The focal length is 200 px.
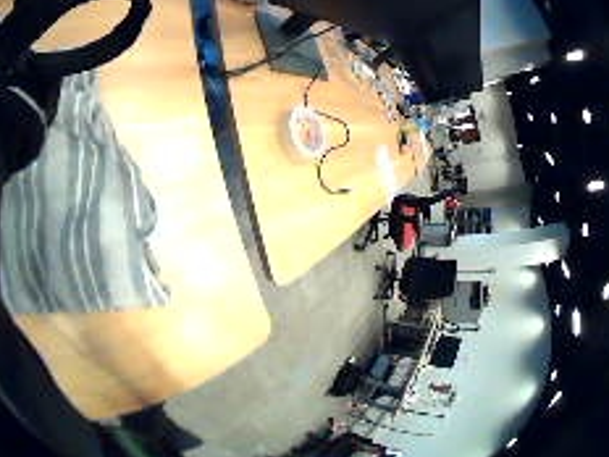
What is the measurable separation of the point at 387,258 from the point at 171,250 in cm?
265.6

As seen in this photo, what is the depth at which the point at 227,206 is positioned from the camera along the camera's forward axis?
0.763 ft

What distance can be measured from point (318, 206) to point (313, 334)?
1.436 m

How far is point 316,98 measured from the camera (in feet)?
1.416

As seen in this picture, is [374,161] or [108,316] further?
[374,161]

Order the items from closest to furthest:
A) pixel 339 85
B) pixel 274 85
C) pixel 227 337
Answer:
pixel 227 337
pixel 274 85
pixel 339 85

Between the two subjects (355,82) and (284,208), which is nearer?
(284,208)

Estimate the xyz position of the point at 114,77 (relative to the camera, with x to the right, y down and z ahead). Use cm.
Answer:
(-20.0, -14.9, 11.2)

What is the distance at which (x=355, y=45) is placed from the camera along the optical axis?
2.008 feet

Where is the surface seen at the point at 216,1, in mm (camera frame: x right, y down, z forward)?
(-157, -433, 204)

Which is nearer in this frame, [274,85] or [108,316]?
[108,316]

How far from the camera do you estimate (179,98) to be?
0.175 metres

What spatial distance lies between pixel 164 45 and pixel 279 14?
376mm

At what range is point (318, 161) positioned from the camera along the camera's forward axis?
1.412 ft

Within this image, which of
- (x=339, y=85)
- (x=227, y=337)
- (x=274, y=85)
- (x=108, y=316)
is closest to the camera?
(x=108, y=316)

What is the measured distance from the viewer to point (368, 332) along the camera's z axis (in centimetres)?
225.8

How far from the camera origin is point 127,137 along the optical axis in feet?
0.458

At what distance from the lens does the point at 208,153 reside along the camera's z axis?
0.689ft

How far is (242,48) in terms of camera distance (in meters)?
0.261

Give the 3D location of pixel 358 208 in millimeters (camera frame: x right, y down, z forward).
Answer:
(148, -50, 557)

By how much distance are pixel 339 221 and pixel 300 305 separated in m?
1.116

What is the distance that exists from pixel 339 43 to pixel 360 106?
10.53 inches

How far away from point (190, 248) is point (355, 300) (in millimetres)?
2028
